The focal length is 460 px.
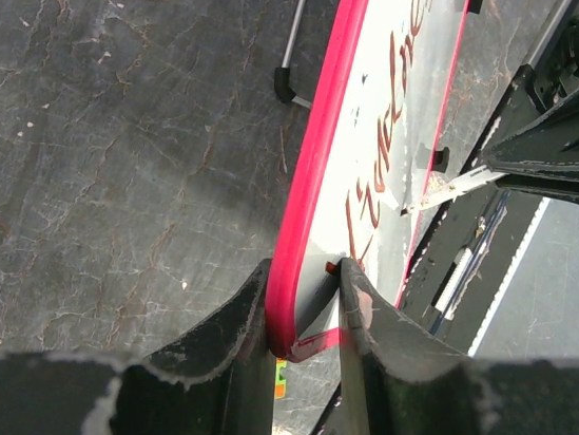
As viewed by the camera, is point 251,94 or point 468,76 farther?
point 468,76

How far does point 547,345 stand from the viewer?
521 millimetres

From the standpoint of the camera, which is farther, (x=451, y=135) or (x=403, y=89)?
(x=451, y=135)

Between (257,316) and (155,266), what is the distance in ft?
0.71

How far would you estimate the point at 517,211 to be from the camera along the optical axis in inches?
18.75

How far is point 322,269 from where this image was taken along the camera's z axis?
12.6 cm

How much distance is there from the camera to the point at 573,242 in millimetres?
537

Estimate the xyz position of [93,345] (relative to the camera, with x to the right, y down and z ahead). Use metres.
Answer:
(-0.120, 0.078, 0.285)

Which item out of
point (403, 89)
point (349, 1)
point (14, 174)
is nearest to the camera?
point (349, 1)

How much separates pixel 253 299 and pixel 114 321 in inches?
8.44

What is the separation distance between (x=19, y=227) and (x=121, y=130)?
80mm

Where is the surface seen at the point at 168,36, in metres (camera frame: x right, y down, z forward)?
(-0.078, -0.117, 0.295)

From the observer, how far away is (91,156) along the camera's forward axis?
27.8 centimetres

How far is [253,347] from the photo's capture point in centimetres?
8.1

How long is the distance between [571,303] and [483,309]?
0.17m

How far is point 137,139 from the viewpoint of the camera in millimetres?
290

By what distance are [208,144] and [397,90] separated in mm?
170

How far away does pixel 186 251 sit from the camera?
31.0 centimetres

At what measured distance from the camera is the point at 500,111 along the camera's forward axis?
0.46 m

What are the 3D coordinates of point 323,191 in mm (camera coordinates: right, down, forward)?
(8, -6, 111)

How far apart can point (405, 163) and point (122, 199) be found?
0.568ft

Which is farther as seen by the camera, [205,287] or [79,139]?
[205,287]

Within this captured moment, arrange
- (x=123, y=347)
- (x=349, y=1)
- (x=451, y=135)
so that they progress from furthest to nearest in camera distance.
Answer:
(x=451, y=135), (x=123, y=347), (x=349, y=1)
